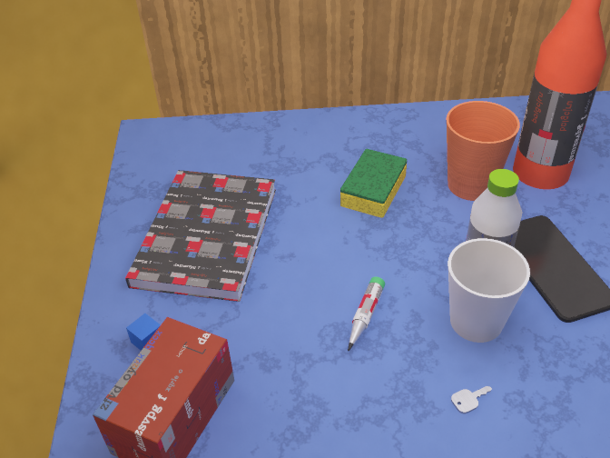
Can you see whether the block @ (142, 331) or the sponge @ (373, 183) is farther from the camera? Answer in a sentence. Comparing the block @ (142, 331) with the sponge @ (373, 183), the object at greater depth is the sponge.
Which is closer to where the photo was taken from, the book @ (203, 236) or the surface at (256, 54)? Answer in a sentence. Between the surface at (256, 54) and the book @ (203, 236), the nearer to the camera turns out to be the book @ (203, 236).
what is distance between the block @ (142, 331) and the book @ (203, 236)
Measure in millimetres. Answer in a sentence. distance from the block @ (142, 331) to the book @ (203, 236) is roughly 157 mm
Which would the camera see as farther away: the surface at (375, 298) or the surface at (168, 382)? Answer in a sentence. Of the surface at (375, 298) and the surface at (168, 382), the more remote from the camera is the surface at (375, 298).
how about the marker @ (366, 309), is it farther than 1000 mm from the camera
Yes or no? no
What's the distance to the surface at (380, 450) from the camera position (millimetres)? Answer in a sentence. Along the camera's viewing axis, the surface at (380, 450) is 666 mm out.
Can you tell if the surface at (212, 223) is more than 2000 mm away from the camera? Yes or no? no
